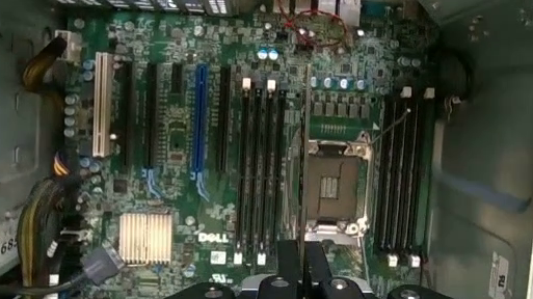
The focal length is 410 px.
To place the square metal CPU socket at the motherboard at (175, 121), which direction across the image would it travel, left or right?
left

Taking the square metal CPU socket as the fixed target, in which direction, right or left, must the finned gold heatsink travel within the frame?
right

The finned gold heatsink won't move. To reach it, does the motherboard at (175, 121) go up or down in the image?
down

